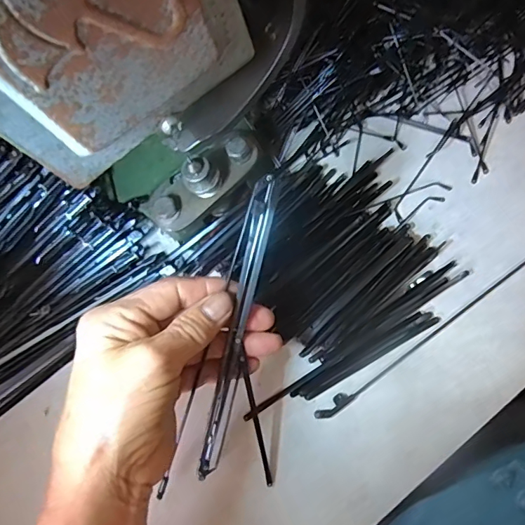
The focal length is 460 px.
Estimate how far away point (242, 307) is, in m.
0.253
